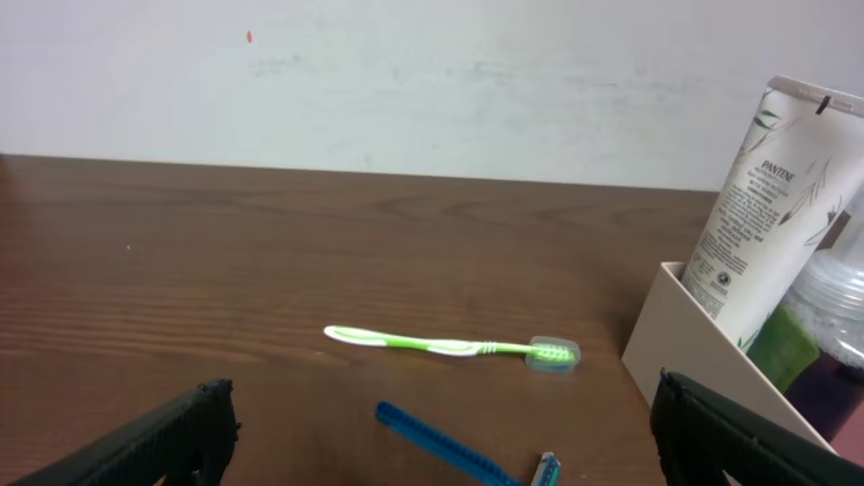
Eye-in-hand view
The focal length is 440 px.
Prompt: If the tube slid sideways at a constant speed, which way, left or right, would get it out of the photo sooner?
Response: Right.

Prompt: If the gripper sweeps from the far left of the camera view to the far right, does it pass the tube after or before passing its current position?
Response: After.

